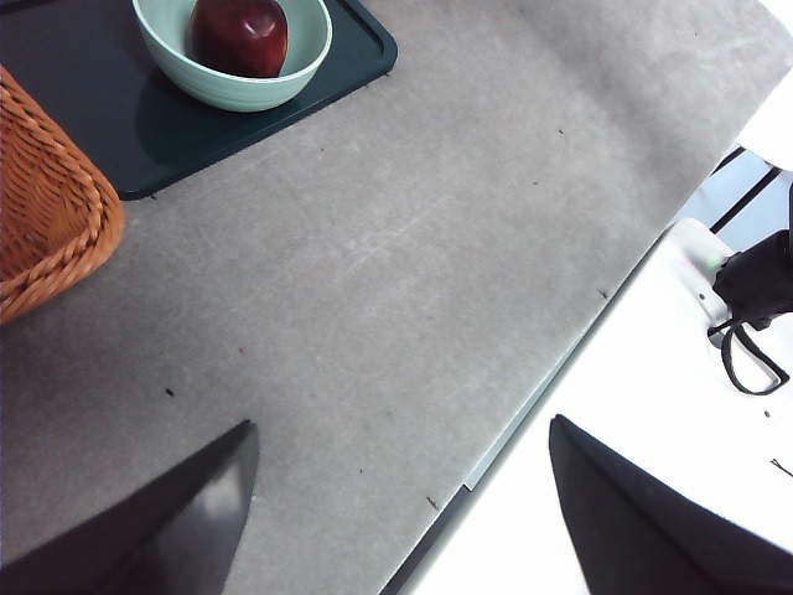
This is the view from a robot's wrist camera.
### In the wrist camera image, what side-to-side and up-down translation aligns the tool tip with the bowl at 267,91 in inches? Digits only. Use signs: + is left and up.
[+3.4, +2.7]

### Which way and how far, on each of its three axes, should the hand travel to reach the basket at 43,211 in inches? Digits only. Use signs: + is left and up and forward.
[+7.3, +0.5, +7.0]

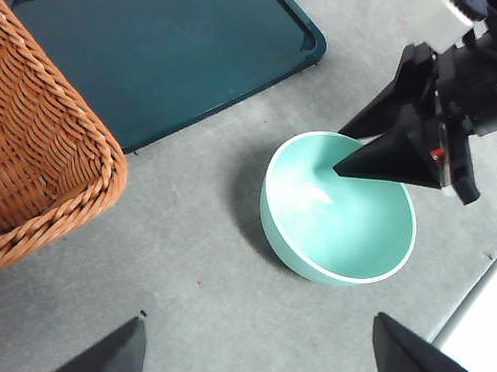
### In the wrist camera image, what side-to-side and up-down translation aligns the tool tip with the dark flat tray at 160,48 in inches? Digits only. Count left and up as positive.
[+3.4, +2.4]

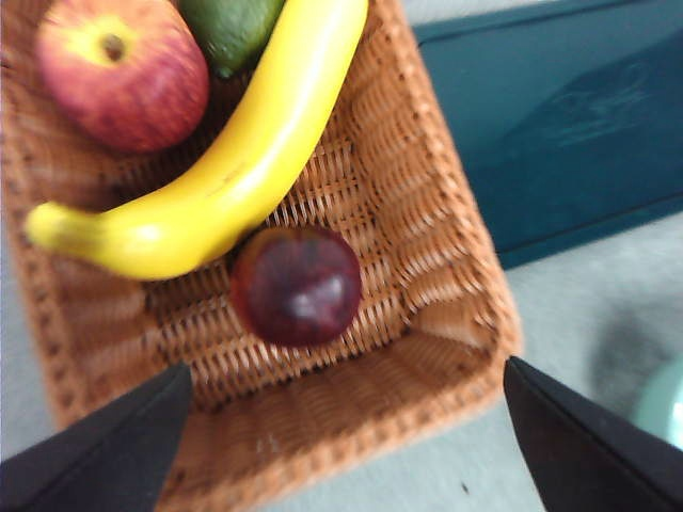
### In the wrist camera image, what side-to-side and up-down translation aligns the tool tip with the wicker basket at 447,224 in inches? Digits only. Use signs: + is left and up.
[-1.8, +0.1]

